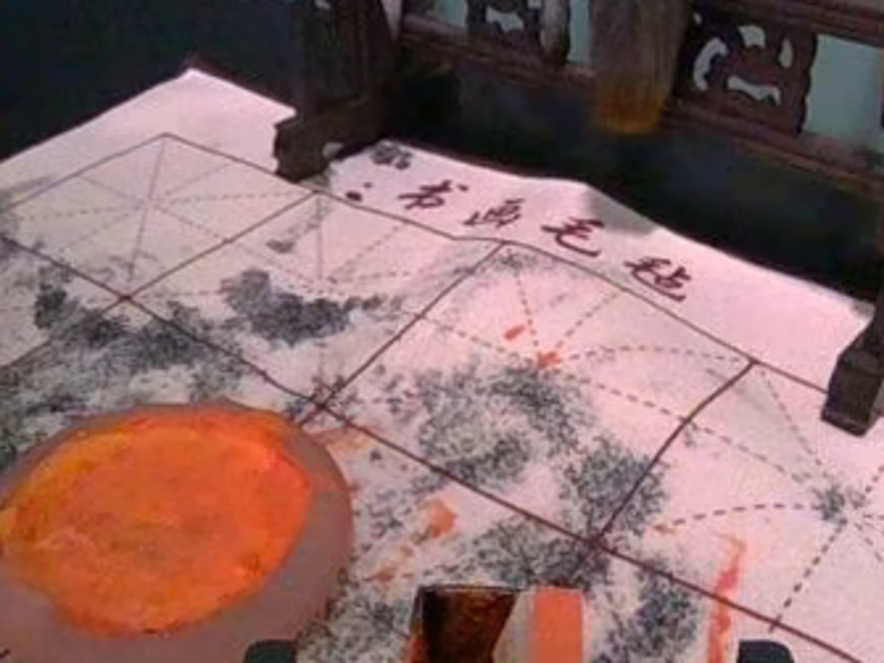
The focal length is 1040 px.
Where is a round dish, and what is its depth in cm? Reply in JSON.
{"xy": [125, 635], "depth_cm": 23.6}
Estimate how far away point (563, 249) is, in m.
0.372
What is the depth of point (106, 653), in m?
0.234
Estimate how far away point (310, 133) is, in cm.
43.6
